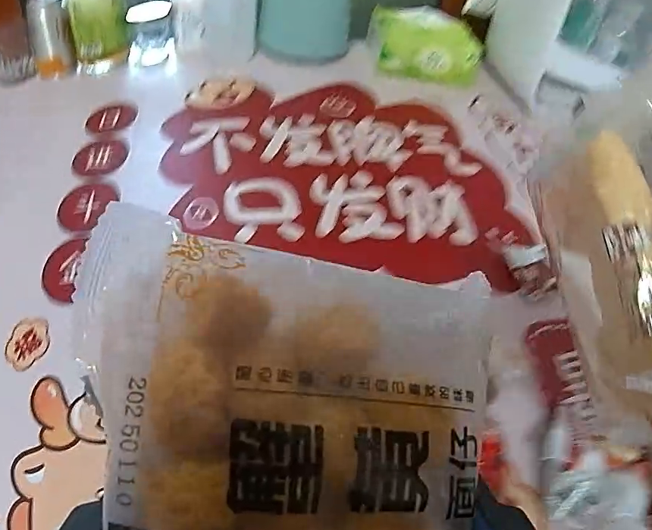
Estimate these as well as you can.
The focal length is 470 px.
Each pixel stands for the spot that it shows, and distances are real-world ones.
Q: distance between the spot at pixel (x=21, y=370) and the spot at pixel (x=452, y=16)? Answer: Just about 66.5 centimeters.
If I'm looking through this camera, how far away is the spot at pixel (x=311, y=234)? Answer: The camera is 35.1 centimeters from the spot at pixel (x=311, y=234).
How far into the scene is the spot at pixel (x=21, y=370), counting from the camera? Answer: 24.8 centimeters from the camera.
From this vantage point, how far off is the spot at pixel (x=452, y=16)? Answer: About 58.9 centimeters from the camera.
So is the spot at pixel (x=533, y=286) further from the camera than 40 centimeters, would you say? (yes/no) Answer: No
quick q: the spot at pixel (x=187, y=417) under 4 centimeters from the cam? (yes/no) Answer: No
